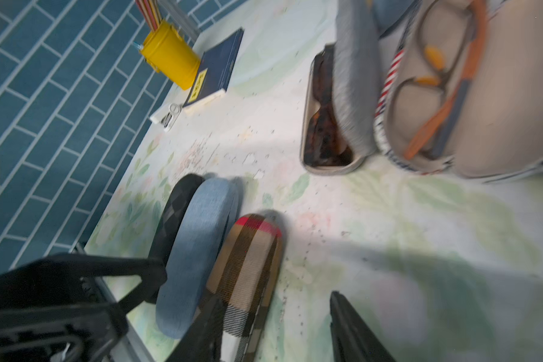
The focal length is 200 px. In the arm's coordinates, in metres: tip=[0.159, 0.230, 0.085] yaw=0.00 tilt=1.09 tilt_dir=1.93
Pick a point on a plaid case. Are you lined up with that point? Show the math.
Plaid case: pixel (242, 281)
Where the gripper would land if it went straight down: (337, 307)
Error right in the image ≈ -0.066 m
Error up in the image ≈ 0.017 m
Image right, in the arm's axes = (cos(yaw), sin(yaw)) = (cos(0.00), sin(0.00)) = (1.000, 0.000)
Image up, in the arm's axes = (-sin(yaw), cos(yaw)) = (0.000, 1.000)
Move = error right × image right + error up × image up = -0.066 × (1.000, 0.000) + 0.017 × (0.000, 1.000) = (-0.066, 0.017) m
New position = tip + move = (0.159, 0.230) + (-0.066, 0.017) = (0.093, 0.247) m
Length of the move = √((-0.066)² + 0.017²) = 0.068 m
Lined up (within 0.02 m)? 0.068 ≥ 0.02, so no
